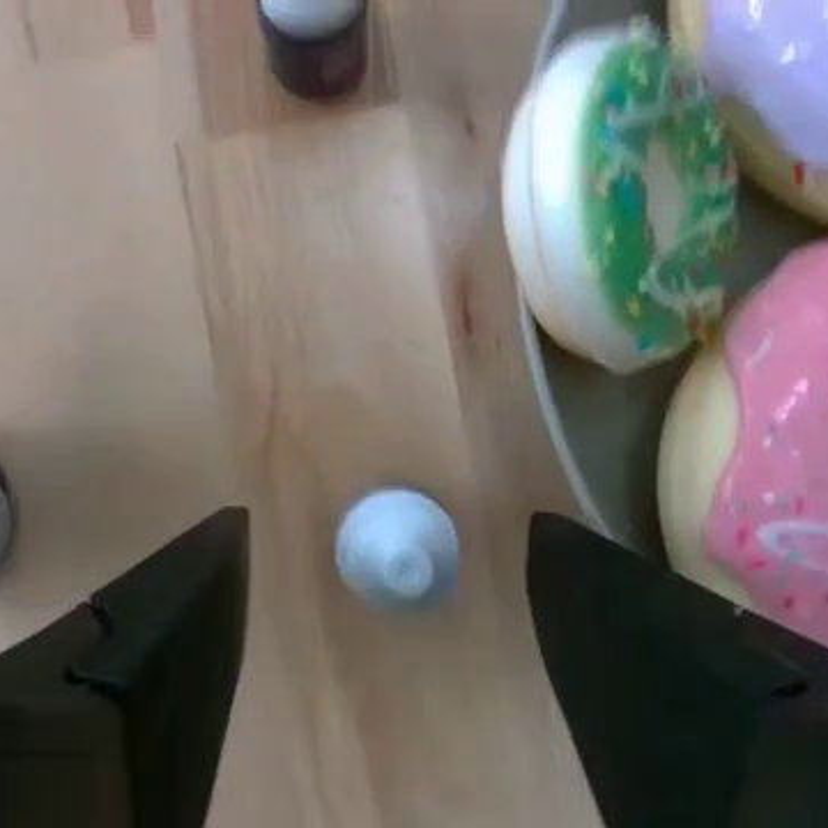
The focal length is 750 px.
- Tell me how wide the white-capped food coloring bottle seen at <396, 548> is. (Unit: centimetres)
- 1.7cm
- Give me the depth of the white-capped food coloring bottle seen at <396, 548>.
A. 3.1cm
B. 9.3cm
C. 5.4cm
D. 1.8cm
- B
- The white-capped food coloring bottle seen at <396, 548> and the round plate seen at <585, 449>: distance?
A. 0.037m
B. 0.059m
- A
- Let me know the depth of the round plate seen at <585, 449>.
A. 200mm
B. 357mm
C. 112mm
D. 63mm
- C
